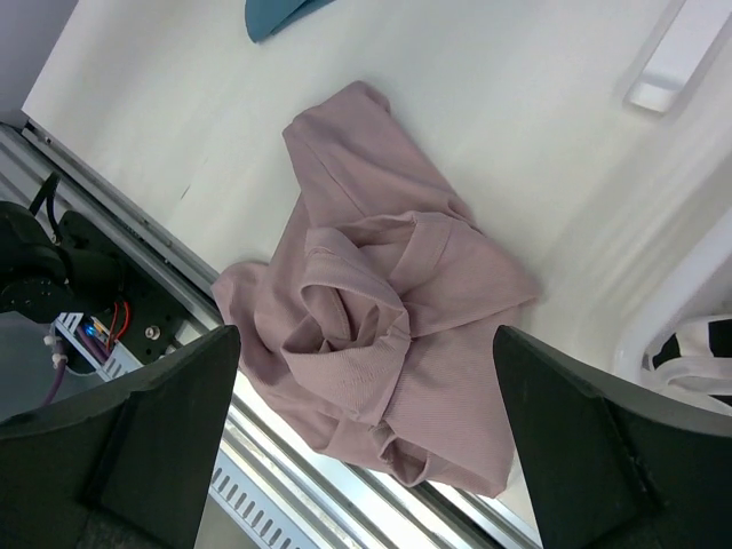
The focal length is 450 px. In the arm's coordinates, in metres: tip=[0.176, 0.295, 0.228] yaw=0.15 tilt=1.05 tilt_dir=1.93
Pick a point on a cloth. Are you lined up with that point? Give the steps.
Cloth: pixel (372, 315)
Spot straight below the gripper: (455, 341)
Error right in the picture ≈ -0.057 m
Error up in the picture ≈ 0.019 m
Picture right, in the arm's axes = (cos(yaw), sin(yaw)) = (cos(0.15), sin(0.15)) = (0.989, 0.149)
Picture up, in the arm's axes = (-sin(yaw), cos(yaw)) = (-0.149, 0.989)
Move = error right · picture right + error up · picture up = -0.057 · (0.989, 0.149) + 0.019 · (-0.149, 0.989) = (-0.059, 0.010) m
Goal = tip + move = (0.176, 0.295) + (-0.059, 0.010) = (0.117, 0.305) m
Distance to move = √((-0.059)² + 0.010²) = 0.060 m
Lined up (within 0.02 m)? 0.060 ≥ 0.02, so no
